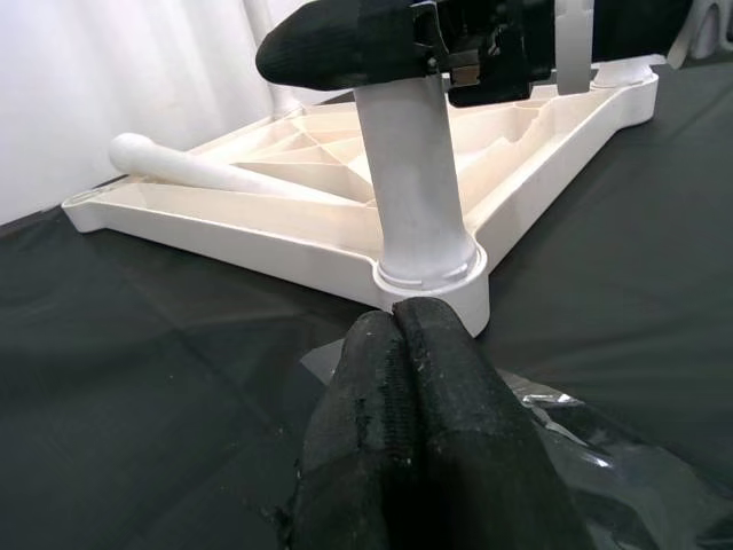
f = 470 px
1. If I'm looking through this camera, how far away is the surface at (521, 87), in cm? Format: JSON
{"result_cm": 15.7}
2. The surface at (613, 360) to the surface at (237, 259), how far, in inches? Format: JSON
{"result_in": 10.0}
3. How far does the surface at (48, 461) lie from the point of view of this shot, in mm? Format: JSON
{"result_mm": 214}
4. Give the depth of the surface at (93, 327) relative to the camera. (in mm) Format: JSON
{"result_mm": 323}
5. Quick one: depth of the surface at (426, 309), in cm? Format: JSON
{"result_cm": 8.9}
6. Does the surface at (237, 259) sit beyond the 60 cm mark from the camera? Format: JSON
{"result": false}
